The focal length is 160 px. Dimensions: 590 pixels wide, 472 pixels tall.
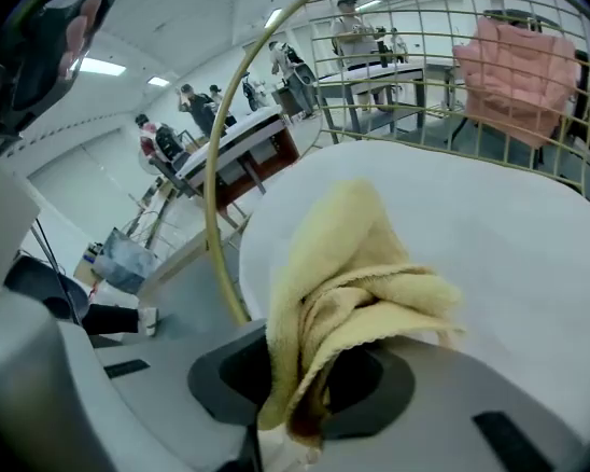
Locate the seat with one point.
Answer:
(501, 226)

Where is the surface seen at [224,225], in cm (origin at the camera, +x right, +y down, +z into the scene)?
(-79.9, -11.4, 177.0)

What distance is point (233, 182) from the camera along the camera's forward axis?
3.756ft

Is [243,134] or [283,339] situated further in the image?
[243,134]

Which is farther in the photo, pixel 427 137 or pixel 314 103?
pixel 314 103

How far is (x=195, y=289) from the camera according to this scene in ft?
2.93

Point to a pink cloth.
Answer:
[516,69]

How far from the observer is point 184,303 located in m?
0.86

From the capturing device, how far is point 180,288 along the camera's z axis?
96.7 cm

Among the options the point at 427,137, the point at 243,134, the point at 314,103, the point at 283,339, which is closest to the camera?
the point at 283,339

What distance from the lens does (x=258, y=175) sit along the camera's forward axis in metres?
1.07

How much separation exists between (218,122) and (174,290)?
121.7 centimetres

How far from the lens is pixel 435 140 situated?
77.9 cm

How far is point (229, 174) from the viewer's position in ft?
3.60

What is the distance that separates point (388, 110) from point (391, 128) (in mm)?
314

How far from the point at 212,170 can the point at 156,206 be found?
13.865 feet

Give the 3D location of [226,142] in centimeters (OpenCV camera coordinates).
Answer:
(-32.7, -43.6, 67.7)

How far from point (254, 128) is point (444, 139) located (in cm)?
121.3

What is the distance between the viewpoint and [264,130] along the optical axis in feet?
2.31
